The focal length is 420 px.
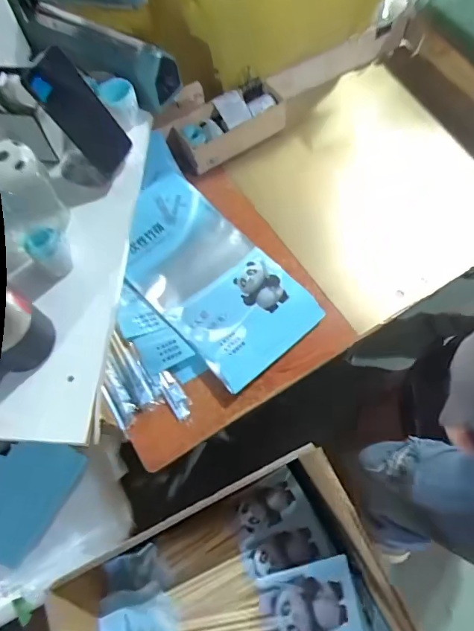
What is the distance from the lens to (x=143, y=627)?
544 millimetres

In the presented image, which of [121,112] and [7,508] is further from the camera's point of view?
[7,508]

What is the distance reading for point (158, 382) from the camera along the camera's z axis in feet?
2.084

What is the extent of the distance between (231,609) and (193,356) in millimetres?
340

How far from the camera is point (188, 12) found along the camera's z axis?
737 millimetres

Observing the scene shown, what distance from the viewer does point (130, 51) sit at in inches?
26.18

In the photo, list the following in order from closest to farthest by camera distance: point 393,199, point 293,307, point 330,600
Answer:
1. point 330,600
2. point 293,307
3. point 393,199

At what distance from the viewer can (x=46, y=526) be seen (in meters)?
0.717

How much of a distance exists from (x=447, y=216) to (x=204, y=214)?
0.651m

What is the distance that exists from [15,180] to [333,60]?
2.232 ft

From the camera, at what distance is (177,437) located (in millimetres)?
612

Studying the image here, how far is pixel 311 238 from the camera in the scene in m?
1.050

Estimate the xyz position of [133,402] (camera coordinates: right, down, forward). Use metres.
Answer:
(-0.151, 0.128, 0.617)

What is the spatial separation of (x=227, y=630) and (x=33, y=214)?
0.616 m

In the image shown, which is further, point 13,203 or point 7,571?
point 7,571

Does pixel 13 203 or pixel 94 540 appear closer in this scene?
pixel 13 203

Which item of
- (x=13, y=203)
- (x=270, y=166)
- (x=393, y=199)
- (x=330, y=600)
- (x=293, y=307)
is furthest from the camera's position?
(x=393, y=199)

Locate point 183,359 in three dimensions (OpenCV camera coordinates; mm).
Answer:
(-81, 68, 647)

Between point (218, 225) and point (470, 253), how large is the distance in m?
0.717

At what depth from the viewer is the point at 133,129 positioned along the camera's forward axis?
66.2 cm

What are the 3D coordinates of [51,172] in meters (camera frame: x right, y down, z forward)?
(-0.290, -0.225, 0.664)

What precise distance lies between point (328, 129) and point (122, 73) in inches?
16.58

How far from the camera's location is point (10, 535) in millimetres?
698
